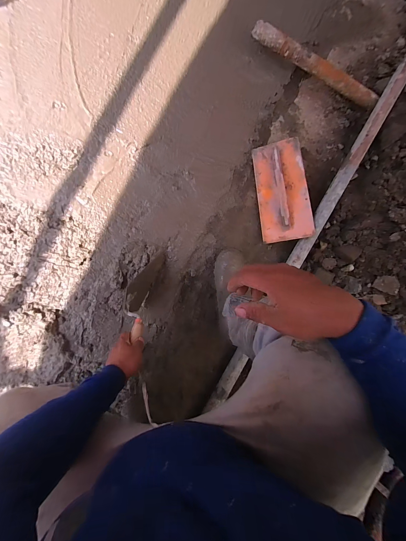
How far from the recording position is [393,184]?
2.573 ft

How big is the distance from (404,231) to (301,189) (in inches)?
13.45

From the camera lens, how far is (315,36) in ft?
2.727

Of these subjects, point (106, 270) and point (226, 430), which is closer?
point (226, 430)

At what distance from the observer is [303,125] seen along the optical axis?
33.13 inches

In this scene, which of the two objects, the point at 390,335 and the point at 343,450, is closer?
the point at 390,335

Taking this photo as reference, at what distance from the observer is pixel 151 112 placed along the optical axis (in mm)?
759

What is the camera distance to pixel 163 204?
768mm

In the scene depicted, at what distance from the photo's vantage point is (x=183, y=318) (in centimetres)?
79.5

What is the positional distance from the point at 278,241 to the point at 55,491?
770mm

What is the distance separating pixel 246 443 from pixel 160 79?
971 mm

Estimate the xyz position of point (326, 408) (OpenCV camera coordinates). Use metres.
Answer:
(0.154, 0.173, 0.300)

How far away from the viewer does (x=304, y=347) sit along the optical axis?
33.5cm

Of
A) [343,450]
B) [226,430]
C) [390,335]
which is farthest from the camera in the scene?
[226,430]

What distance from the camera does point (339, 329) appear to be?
266mm

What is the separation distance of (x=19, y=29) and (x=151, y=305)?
895 mm

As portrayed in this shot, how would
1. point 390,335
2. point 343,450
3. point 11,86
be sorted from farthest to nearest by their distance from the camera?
point 11,86 > point 343,450 > point 390,335

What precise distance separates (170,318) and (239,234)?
36.7 cm

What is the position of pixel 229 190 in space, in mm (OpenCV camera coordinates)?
(91, -272, 812)

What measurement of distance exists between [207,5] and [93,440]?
1220mm

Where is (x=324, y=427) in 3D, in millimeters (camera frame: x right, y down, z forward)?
(154, 198, 303)

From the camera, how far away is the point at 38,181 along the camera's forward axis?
2.333 feet

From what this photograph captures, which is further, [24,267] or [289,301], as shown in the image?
[24,267]
